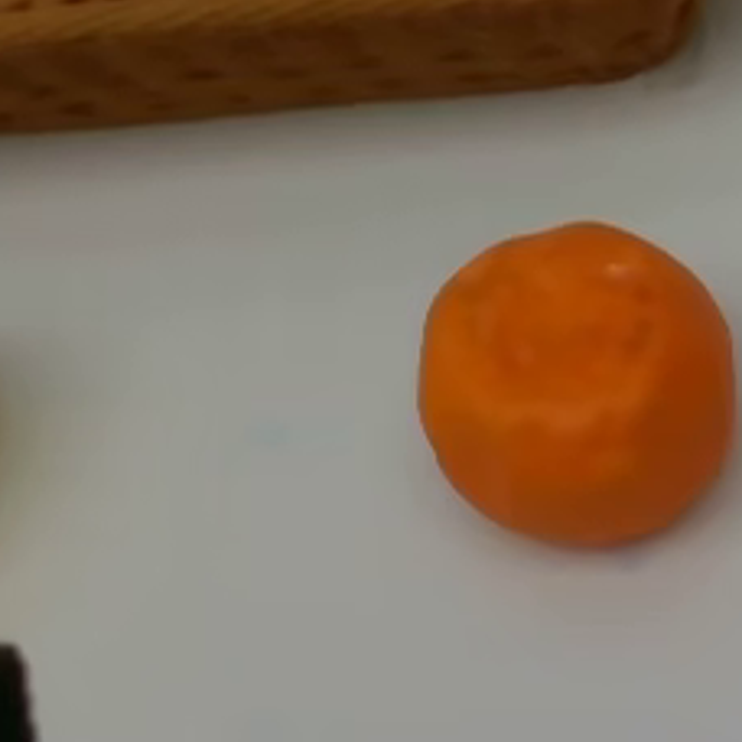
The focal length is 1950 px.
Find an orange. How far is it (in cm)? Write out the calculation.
Location: (577, 353)
Endpoints: (577, 226), (577, 545)
Span in the image = 545 - 226 = 319 px
Physical span ≈ 7.1 cm
Depth = focal length × physical span / span in the image = 1950 × 7.1 / 319 = 43.4 cm
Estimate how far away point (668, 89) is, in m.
0.539
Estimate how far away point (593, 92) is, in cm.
54.3
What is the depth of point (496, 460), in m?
0.417
